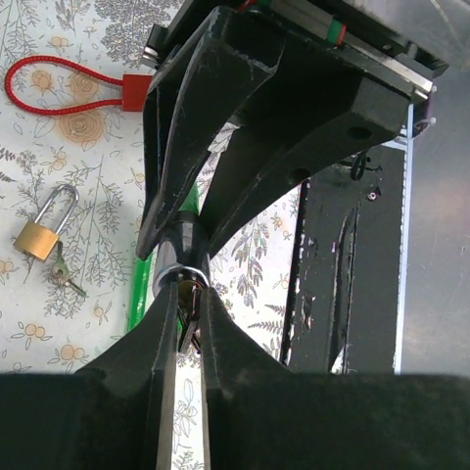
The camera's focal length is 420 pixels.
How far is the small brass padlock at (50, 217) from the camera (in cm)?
38.9
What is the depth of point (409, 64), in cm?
13.3
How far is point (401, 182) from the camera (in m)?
0.479
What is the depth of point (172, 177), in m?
0.166
